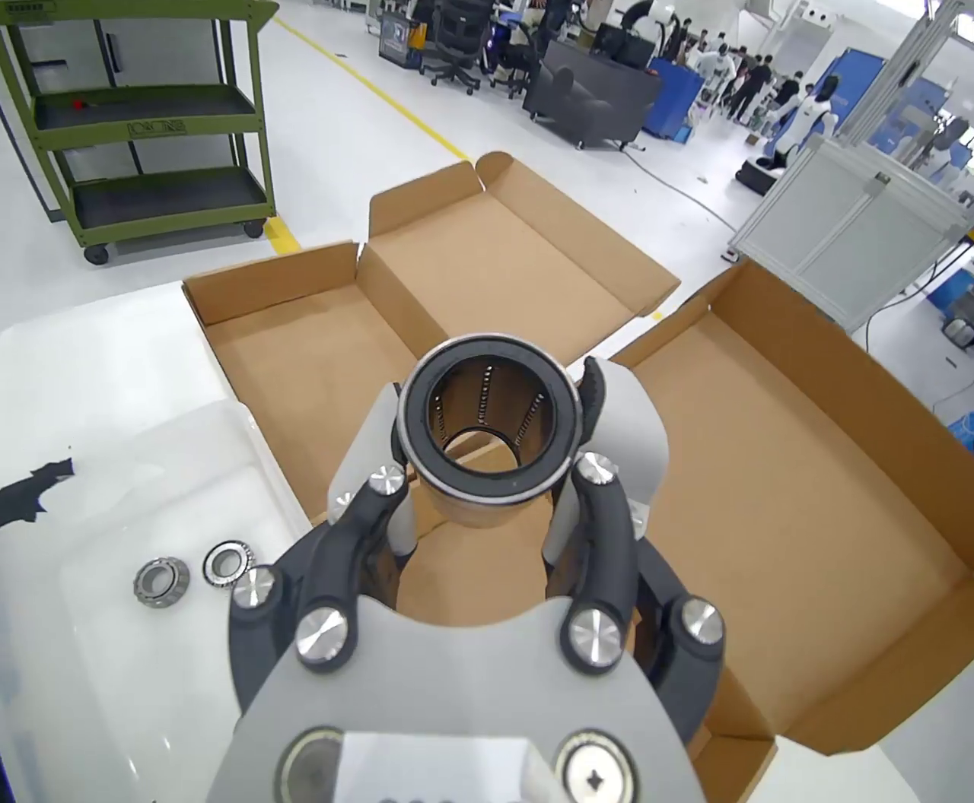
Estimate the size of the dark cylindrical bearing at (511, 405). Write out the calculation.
Real span ≈ 4.9 cm
Endpoints: (415, 469), (565, 370)
Span in the image = √((565 − 415)² + (469 − 370)²) = 180 px
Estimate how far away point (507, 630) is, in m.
0.06
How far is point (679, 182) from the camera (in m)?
2.91
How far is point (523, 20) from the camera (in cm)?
272.8
